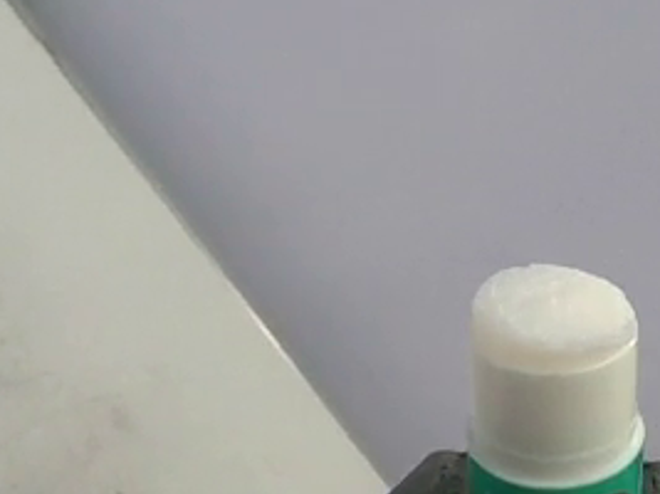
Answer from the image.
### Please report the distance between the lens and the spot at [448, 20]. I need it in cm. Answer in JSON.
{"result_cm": 79.7}

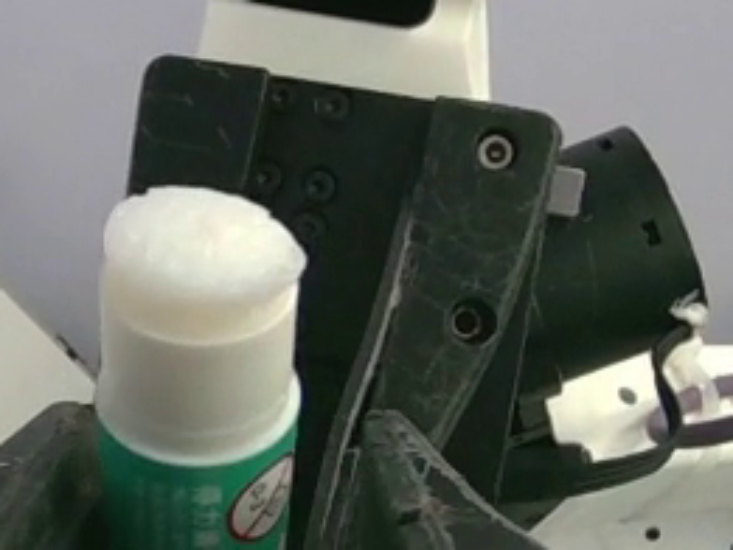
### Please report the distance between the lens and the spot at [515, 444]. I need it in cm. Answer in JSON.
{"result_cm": 34.4}

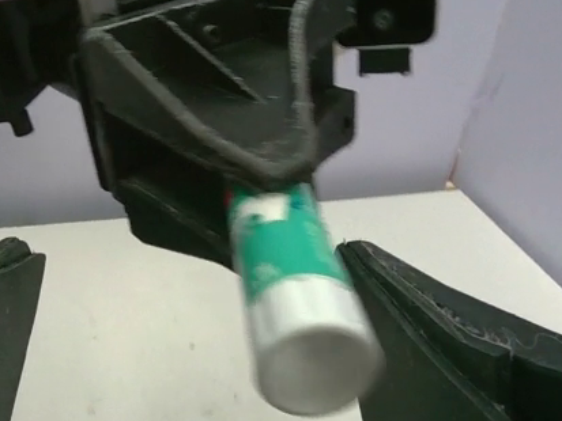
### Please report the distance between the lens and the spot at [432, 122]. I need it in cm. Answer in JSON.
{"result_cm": 87.9}

